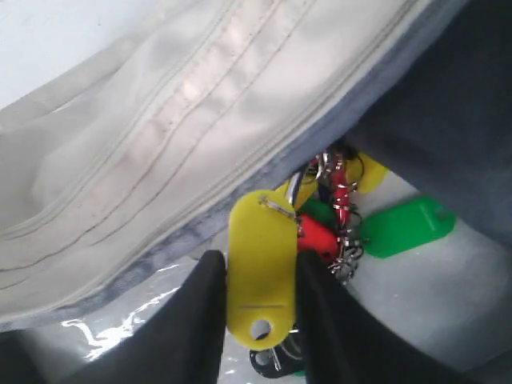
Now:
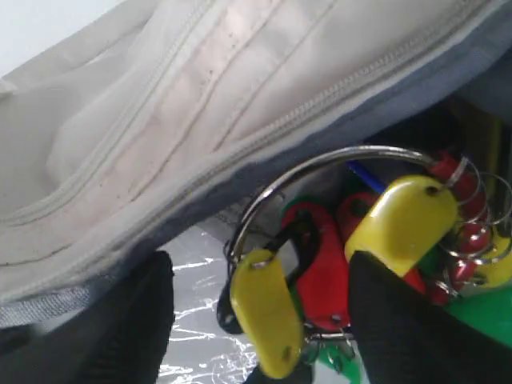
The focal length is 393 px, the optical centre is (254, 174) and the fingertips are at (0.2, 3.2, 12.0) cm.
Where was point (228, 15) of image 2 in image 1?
[184, 86]
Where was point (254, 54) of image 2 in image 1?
[202, 112]
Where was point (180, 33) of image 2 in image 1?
[148, 95]
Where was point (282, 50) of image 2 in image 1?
[220, 110]
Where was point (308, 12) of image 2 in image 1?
[238, 86]
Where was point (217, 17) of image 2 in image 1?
[176, 86]
